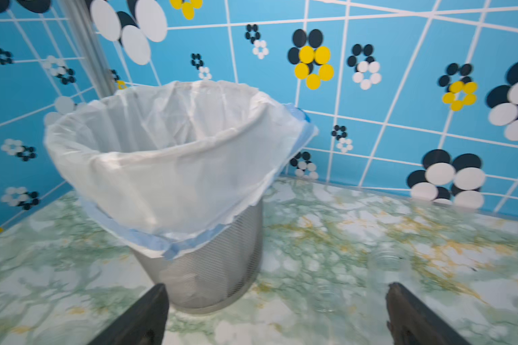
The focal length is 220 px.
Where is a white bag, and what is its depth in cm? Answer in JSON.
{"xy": [174, 154], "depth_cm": 18.6}
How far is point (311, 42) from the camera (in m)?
0.483
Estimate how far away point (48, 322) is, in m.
0.343
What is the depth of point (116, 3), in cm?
57.4
